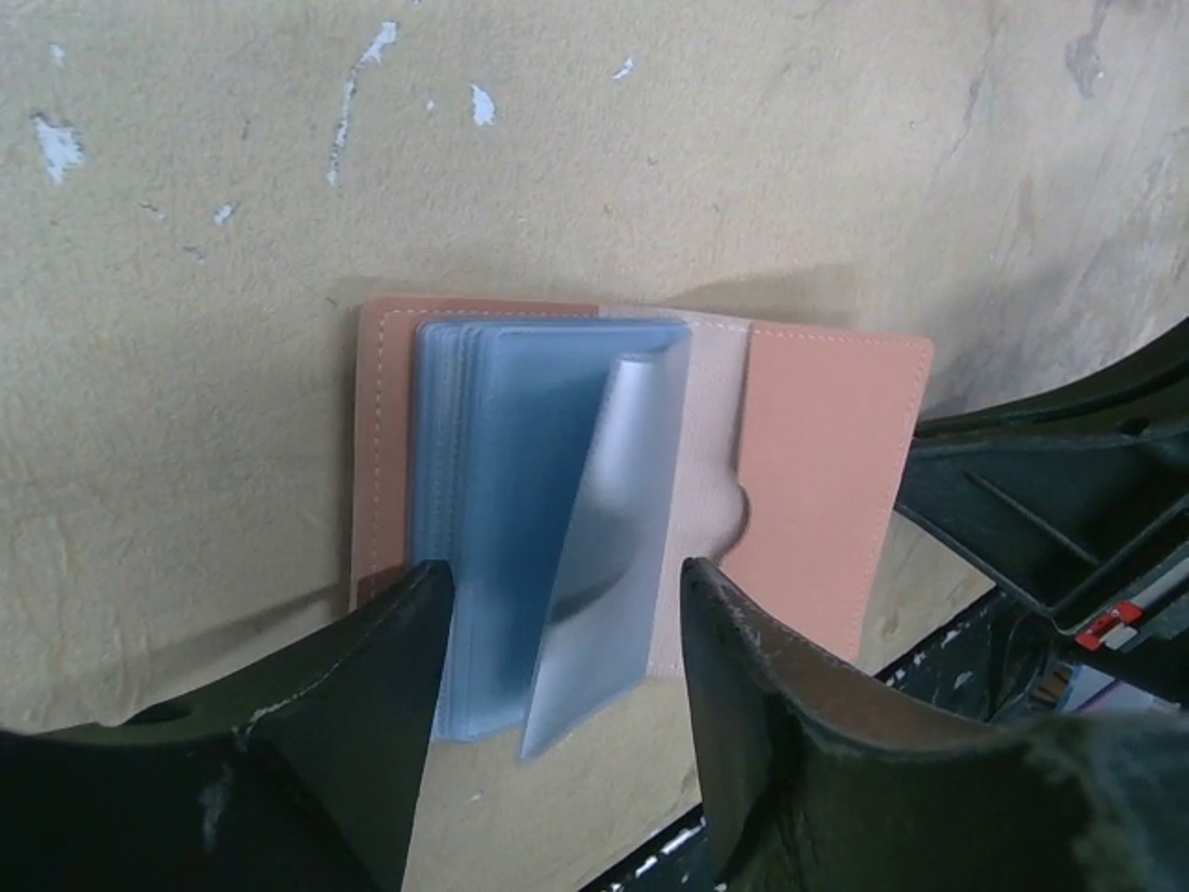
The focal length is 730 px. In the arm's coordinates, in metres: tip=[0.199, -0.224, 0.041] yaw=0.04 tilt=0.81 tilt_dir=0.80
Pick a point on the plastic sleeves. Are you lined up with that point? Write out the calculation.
Plastic sleeves: at (537, 465)
Where the gripper would land, going straight down: (553, 567)
Error right in the picture ≈ 0.000 m
Error up in the picture ≈ 0.021 m
Picture right, in the arm's axes = (cos(yaw), sin(yaw)) = (cos(0.04), sin(0.04)) = (0.999, 0.040)
Picture up, in the arm's axes = (-sin(yaw), cos(yaw)) = (-0.040, 0.999)
Move = error right × picture right + error up × picture up = 0.000 × (0.999, 0.040) + 0.021 × (-0.040, 0.999) = (-0.001, 0.021) m
New position = tip + move = (0.199, -0.224) + (-0.001, 0.021) = (0.198, -0.203) m
Distance to move = √((-0.001)² + 0.021²) = 0.021 m
Lined up (within 0.02 m)? 0.021 ≥ 0.02, so no
